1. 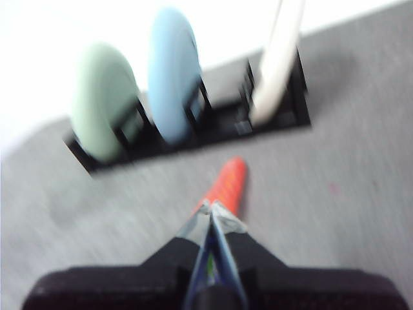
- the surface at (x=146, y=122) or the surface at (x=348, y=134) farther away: the surface at (x=146, y=122)
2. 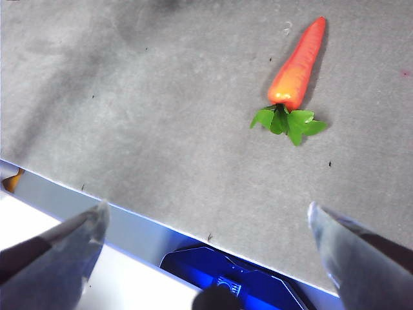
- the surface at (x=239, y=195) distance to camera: 14 inches
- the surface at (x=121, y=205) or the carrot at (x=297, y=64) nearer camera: the carrot at (x=297, y=64)
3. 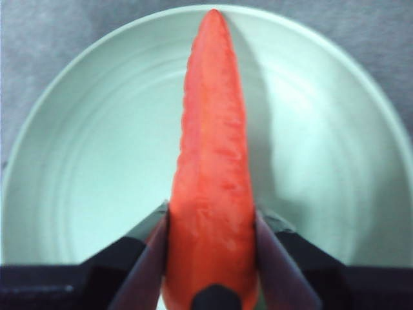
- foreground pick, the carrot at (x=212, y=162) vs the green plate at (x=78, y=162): the carrot
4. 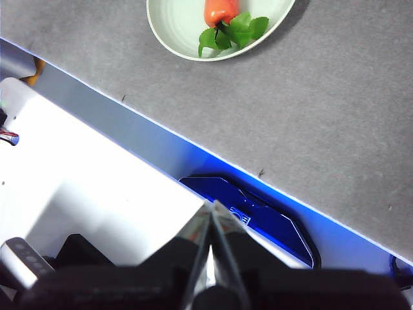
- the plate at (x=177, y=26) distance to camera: 16 inches
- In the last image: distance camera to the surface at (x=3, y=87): 20 inches
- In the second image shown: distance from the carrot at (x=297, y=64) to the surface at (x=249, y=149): 5 inches
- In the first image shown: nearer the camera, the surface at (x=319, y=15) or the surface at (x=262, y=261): the surface at (x=262, y=261)
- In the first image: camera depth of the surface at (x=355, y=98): 16 inches
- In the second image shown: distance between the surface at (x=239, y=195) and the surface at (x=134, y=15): 15 inches
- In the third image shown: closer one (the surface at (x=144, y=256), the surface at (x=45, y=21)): the surface at (x=144, y=256)
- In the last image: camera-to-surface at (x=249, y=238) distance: 4 inches
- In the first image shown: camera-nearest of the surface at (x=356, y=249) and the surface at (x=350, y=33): the surface at (x=356, y=249)
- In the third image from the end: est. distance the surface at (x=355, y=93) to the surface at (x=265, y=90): 4 inches
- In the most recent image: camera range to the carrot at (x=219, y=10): 13 inches
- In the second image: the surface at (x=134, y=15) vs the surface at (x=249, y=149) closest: the surface at (x=249, y=149)
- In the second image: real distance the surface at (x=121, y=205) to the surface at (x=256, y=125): 9 inches
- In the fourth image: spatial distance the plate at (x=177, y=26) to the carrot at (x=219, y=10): 3 inches
